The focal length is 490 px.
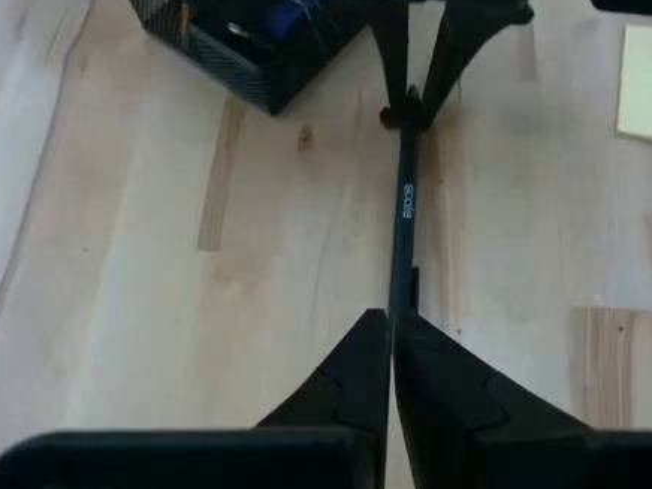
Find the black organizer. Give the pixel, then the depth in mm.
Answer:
(238, 32), 253 mm

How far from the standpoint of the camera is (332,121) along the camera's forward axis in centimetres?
27.1

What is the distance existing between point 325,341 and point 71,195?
16.1cm

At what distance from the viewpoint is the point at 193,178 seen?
0.26 m

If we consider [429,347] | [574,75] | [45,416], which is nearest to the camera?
[429,347]

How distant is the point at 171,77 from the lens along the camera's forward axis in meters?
0.29

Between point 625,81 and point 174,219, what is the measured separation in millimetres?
261

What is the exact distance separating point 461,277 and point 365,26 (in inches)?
6.50

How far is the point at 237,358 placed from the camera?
0.745ft

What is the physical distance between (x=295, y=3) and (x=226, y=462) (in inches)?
10.41

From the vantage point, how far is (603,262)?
8.97 inches

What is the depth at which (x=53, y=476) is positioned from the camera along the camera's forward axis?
0.120 feet

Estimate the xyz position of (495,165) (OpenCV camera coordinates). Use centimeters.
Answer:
(9.0, -4.2, 25.3)

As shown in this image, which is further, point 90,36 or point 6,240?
point 90,36

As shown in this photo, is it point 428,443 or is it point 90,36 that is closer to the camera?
point 428,443

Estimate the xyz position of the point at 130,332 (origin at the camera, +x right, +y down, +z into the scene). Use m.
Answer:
(-0.093, 0.042, 0.236)

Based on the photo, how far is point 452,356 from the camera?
0.08m

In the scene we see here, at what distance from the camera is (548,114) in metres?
0.26
